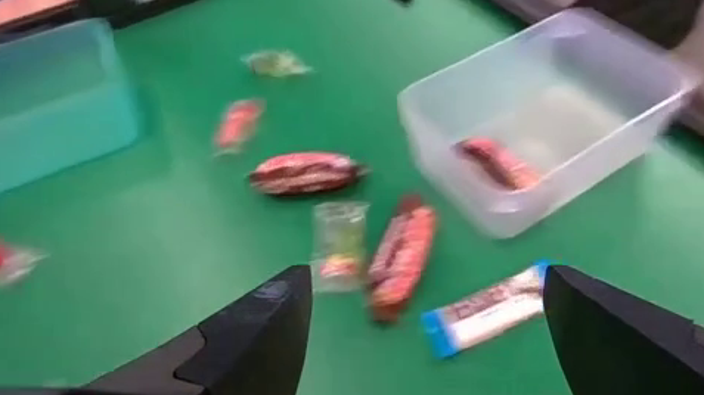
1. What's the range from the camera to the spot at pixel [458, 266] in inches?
13.0 inches
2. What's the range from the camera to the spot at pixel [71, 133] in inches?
16.8 inches
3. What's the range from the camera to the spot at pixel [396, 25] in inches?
20.6 inches
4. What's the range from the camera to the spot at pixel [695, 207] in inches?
13.0 inches
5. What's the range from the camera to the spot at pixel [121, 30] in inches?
23.5 inches
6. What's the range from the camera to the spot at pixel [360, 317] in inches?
12.5 inches
